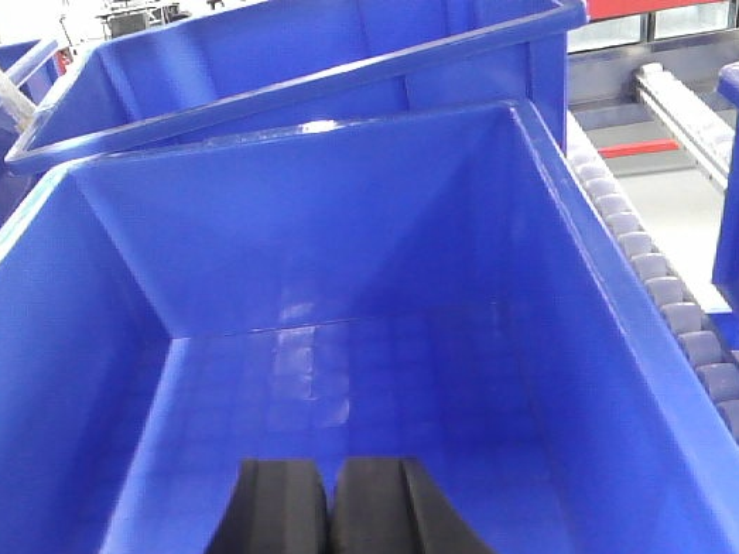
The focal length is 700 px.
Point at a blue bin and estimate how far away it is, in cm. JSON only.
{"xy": [277, 62], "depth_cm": 89.6}
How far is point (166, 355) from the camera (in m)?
0.612
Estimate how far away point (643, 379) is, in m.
0.272
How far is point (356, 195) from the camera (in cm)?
55.0
